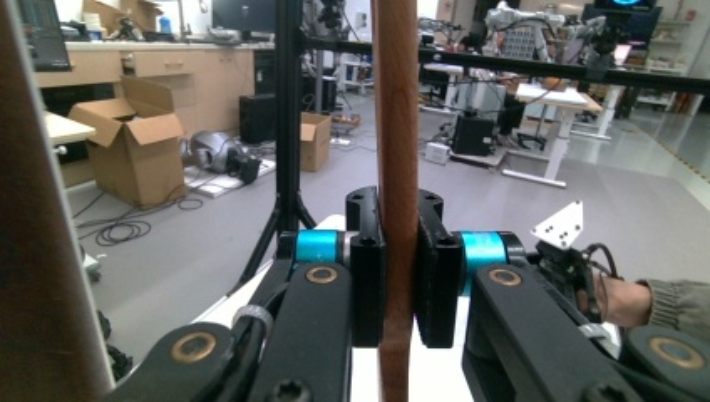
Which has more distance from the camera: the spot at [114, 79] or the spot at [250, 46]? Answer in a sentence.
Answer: Looking at the spot at [250, 46] and the spot at [114, 79], the one further back is the spot at [250, 46].
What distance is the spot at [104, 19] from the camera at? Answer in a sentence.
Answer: Seen from the camera, the spot at [104, 19] lies at a depth of 2.47 m.
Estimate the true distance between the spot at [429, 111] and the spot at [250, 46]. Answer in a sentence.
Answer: Between the spot at [429, 111] and the spot at [250, 46], the distance is 2.88 m.
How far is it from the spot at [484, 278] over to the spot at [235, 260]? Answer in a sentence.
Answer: The spot at [484, 278] and the spot at [235, 260] sit about 1.80 m from each other.
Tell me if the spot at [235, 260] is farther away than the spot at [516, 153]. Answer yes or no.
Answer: no
